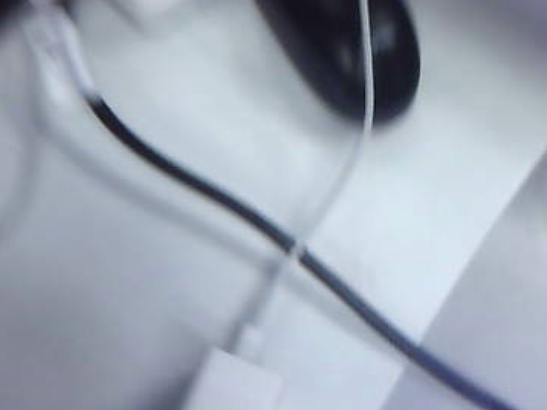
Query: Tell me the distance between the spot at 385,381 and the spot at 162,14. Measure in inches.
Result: 7.7in
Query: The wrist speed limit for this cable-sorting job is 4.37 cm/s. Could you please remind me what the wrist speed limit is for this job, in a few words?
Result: 4.37 cm/s
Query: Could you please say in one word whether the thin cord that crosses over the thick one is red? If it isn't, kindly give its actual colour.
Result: White
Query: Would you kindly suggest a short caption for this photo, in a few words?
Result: Crossing cables on a pale surface
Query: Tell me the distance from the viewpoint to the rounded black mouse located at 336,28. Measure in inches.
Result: 12.0in
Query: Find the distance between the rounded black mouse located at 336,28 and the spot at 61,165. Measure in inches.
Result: 5.3in
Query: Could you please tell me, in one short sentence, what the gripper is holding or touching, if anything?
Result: No gripper is clearly visible, and nothing appears to be held.
